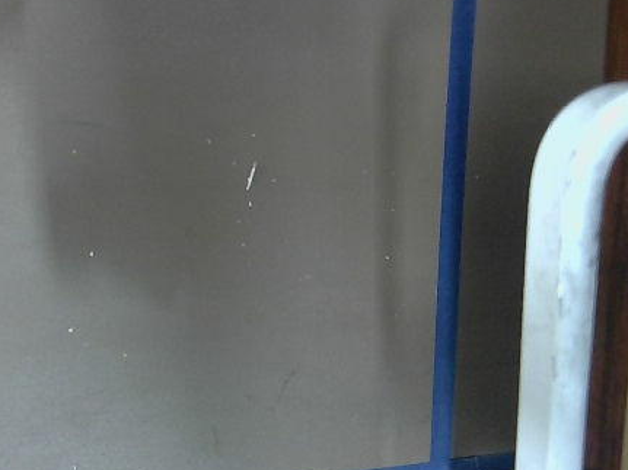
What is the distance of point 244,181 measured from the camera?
0.257 metres

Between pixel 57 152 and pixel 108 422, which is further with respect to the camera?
pixel 108 422

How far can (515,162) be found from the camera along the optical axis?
0.286 meters

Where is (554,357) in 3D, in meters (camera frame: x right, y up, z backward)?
(0.046, -0.023, -0.130)

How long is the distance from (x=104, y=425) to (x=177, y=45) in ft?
0.482

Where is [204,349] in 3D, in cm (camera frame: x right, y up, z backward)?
(-4.3, -4.6, -26.6)

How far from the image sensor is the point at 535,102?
0.929 ft

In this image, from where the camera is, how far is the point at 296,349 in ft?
0.908

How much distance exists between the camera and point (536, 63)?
0.280 metres

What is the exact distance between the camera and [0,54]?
0.225 m

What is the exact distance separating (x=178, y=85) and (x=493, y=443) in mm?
211

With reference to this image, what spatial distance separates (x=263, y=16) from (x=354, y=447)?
0.598ft

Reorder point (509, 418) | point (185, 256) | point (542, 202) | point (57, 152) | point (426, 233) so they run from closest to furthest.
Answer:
1. point (542, 202)
2. point (57, 152)
3. point (185, 256)
4. point (426, 233)
5. point (509, 418)

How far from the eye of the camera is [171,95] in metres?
0.243

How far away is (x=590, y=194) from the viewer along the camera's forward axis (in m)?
0.127

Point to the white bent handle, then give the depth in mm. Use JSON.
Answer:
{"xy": [552, 335], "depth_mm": 130}

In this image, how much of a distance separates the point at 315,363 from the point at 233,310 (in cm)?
4.2
